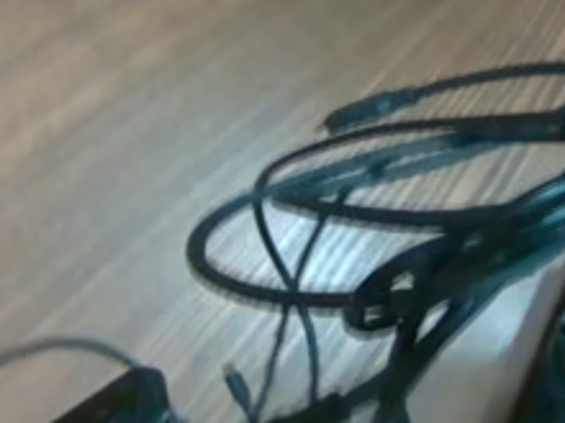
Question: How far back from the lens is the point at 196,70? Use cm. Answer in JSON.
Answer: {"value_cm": 61.2}

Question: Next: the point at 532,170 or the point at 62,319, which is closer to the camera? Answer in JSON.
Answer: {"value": "point at 62,319"}

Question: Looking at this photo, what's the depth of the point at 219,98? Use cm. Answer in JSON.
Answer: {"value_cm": 60.9}

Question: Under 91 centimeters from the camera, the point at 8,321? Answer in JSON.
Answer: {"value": true}

